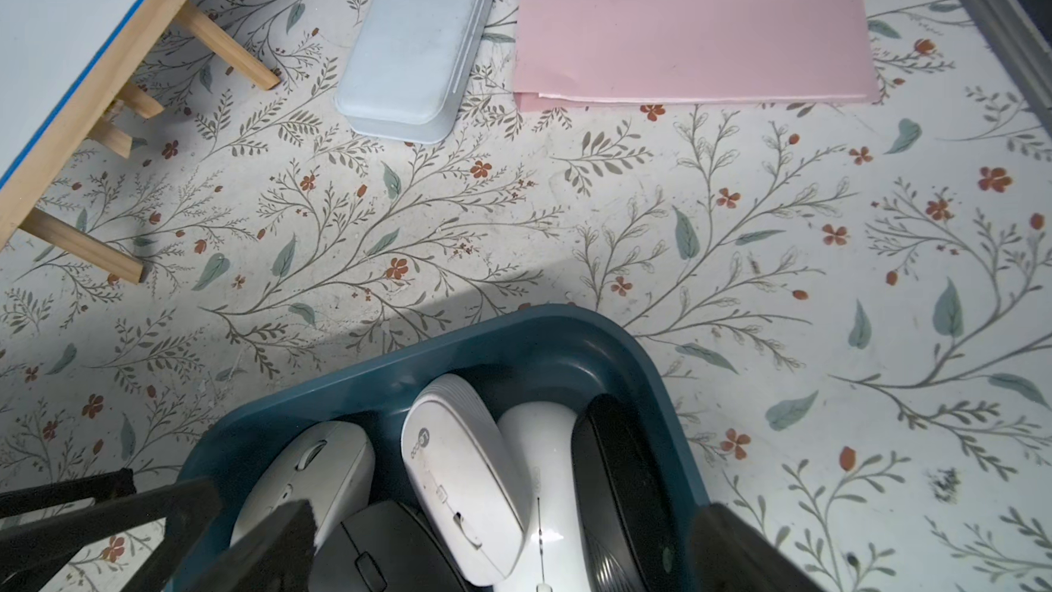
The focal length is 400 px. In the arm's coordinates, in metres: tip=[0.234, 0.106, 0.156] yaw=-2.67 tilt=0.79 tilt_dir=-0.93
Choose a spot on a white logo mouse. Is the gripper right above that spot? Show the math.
White logo mouse: at (458, 483)
Where the gripper would land: (544, 479)
Gap right in the picture ≈ -0.038 m
Gap up in the picture ≈ -0.001 m
Picture right, in the arm's axes = (cos(yaw), sin(yaw)) = (cos(-2.67), sin(-2.67)) = (-0.891, -0.454)
Picture up, in the arm's axes = (-sin(yaw), cos(yaw)) = (0.454, -0.891)
Move = gap right · picture right + gap up · picture up = -0.038 · (-0.891, -0.454) + (-0.001) · (0.454, -0.891) = (0.033, 0.018) m
Goal = tip + move = (0.234, 0.106) + (0.033, 0.018) = (0.267, 0.124) m
Distance to move = √(0.033² + 0.018²) = 0.038 m
Lined up (within 0.02 m)? 0.038 ≥ 0.02, so no
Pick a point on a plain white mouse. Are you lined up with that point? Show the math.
Plain white mouse: at (546, 588)
Where the gripper would land: (544, 479)
Gap right in the picture ≈ -0.001 m
Gap up in the picture ≈ -0.043 m
Picture right, in the arm's axes = (cos(yaw), sin(yaw)) = (cos(-2.67), sin(-2.67)) = (-0.891, -0.454)
Picture up, in the arm's axes = (-sin(yaw), cos(yaw)) = (0.454, -0.891)
Move = gap right · picture right + gap up · picture up = -0.001 · (-0.891, -0.454) + (-0.043) · (0.454, -0.891) = (-0.019, 0.039) m
Goal = tip + move = (0.234, 0.106) + (-0.019, 0.039) = (0.215, 0.145) m
Distance to move = √((-0.019)² + 0.039²) = 0.043 m
Lined up (within 0.02 m)? 0.043 ≥ 0.02, so no
